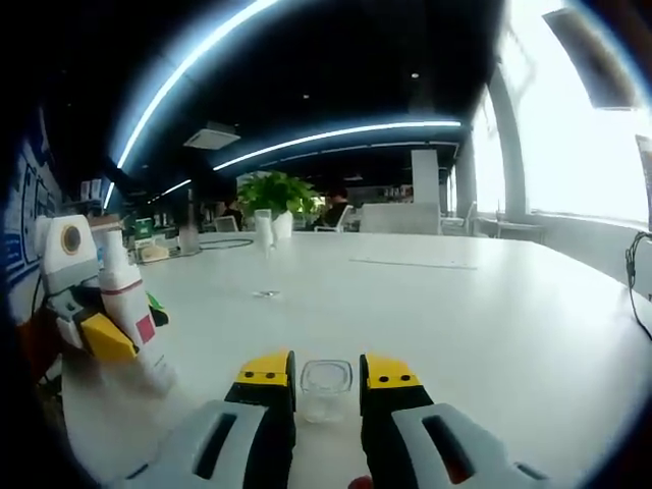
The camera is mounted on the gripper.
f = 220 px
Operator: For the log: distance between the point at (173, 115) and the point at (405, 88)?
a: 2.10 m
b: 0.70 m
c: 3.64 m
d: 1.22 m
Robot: c: 3.64 m
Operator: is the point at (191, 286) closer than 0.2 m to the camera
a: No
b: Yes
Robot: a: No
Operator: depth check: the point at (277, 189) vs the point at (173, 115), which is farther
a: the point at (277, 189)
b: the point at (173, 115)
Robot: b: the point at (173, 115)
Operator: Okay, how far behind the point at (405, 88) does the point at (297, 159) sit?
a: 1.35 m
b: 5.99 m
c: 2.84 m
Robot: c: 2.84 m
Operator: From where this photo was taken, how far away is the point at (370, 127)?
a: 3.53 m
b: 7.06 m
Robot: a: 3.53 m
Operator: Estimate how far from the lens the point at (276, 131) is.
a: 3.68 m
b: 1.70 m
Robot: a: 3.68 m
